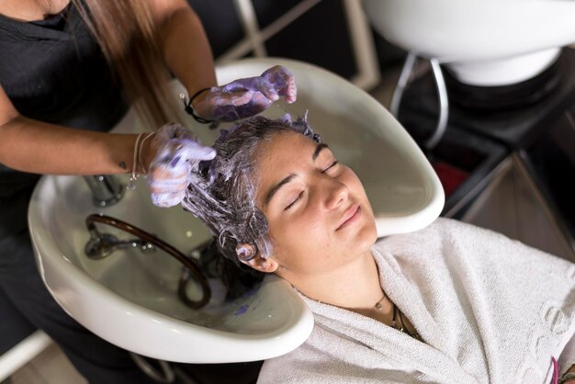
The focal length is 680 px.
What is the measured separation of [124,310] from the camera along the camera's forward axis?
3.33 ft

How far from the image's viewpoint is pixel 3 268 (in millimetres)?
1430

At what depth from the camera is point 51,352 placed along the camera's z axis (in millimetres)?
1813

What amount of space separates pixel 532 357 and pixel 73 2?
1.02 meters

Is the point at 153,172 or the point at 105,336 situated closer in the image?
the point at 153,172

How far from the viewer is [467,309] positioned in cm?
122

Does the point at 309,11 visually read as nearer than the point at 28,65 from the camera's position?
No

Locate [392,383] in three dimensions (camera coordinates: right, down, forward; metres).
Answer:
(0.17, 0.31, 1.08)

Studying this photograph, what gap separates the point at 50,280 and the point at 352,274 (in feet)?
1.64

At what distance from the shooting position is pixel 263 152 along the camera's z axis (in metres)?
1.03

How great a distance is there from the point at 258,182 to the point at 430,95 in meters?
1.06

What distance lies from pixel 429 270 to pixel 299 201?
35 cm

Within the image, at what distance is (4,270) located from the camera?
4.70 ft

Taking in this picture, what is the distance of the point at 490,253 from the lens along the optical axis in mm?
1307

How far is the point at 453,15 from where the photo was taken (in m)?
1.40

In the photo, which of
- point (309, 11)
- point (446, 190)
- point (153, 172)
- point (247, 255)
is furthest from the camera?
point (309, 11)

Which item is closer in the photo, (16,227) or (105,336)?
(105,336)

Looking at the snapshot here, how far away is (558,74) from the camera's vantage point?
5.94ft

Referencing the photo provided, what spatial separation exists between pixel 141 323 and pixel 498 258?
693 mm

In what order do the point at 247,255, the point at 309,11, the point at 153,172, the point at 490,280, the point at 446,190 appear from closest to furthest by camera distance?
the point at 153,172 < the point at 247,255 < the point at 490,280 < the point at 446,190 < the point at 309,11

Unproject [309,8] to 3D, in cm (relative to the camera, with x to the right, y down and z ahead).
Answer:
(7, -58, 215)

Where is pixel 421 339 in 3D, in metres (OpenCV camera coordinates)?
(0.23, 0.25, 1.15)

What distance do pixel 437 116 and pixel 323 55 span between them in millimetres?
544
